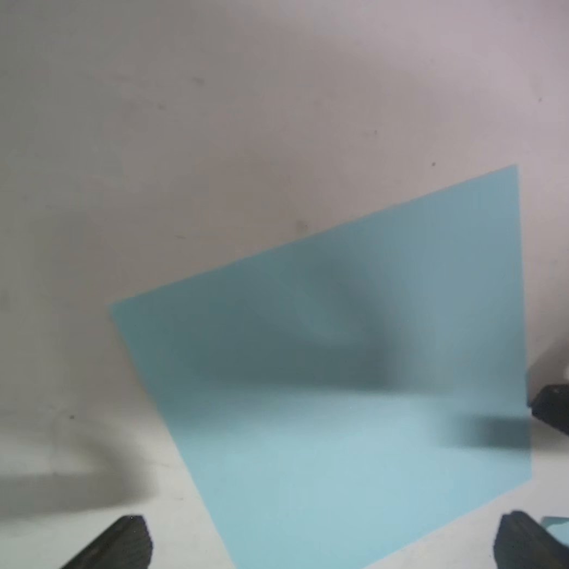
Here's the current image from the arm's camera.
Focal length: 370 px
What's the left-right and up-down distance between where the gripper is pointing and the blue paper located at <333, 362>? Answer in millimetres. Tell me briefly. 2 millimetres to the right and 28 millimetres up, roughly.
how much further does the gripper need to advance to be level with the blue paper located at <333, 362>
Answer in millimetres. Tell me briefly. 32 millimetres forward.
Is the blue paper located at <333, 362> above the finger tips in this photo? Yes.
